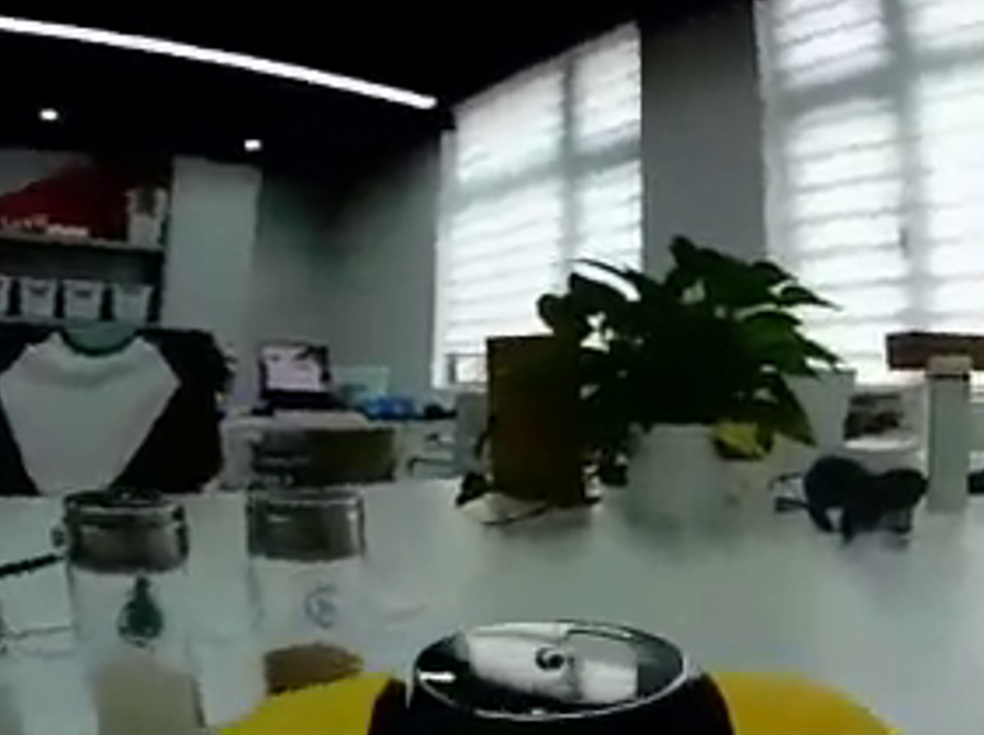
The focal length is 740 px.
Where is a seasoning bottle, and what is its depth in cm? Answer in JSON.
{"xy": [124, 540], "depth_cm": 23.9}
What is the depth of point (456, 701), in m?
0.097
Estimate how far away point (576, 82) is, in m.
3.623
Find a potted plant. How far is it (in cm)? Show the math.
Location: (691, 355)
Edges: (583, 414), (805, 336)
Apparent size = sqrt((805 - 583)**2 + (414 - 336)**2) = 235 px
True size ~ 29.3 cm
Distance from the camera = focal length * true size / apparent size = 740 * 29.3 / 235 = 92.3 cm
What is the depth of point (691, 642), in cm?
47.0
